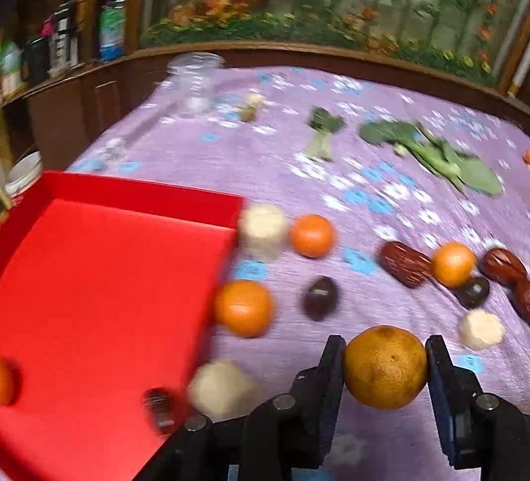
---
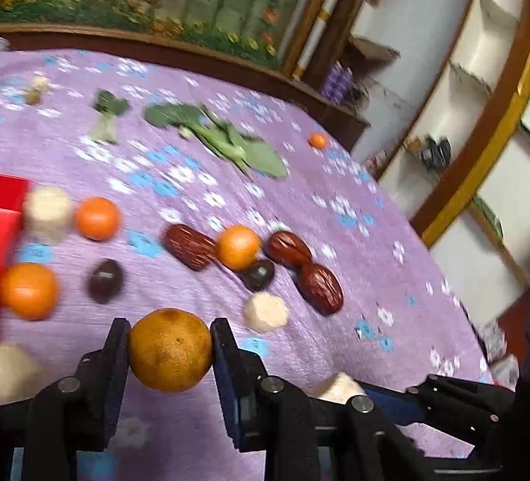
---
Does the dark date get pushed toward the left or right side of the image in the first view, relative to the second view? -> Right
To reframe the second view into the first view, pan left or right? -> Left
